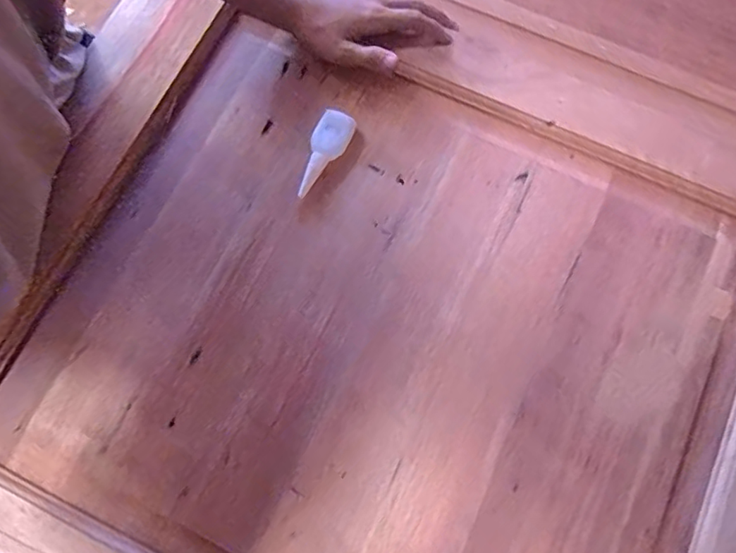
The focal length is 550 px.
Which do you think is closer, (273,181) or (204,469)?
(204,469)

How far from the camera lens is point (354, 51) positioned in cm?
53.8

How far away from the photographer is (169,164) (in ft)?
1.750

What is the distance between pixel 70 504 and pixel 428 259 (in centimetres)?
37.4

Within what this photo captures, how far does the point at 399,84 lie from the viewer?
558mm

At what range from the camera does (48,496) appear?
458 millimetres

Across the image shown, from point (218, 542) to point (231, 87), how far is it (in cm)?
43.0

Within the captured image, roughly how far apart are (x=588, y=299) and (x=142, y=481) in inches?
16.59

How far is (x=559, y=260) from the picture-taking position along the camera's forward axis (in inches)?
20.18

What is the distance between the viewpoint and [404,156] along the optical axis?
0.540 metres

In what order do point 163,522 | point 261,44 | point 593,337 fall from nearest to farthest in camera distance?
point 163,522 → point 593,337 → point 261,44

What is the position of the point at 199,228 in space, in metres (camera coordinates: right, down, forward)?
(-0.160, -0.045, 0.518)

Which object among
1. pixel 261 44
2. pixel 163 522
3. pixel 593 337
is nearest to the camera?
pixel 163 522

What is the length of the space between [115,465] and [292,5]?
0.449 metres

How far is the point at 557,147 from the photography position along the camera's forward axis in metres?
0.549

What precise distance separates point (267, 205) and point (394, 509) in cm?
29.5

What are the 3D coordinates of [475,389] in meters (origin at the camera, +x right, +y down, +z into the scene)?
(0.095, 0.100, 0.484)

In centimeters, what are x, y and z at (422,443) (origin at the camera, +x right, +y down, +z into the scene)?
(4.7, 14.3, 46.8)

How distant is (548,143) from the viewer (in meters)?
0.549

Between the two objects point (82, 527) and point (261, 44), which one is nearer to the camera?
point (82, 527)

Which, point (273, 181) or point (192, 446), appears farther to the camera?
point (273, 181)

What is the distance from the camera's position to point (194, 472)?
458 mm

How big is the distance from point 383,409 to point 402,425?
22 millimetres
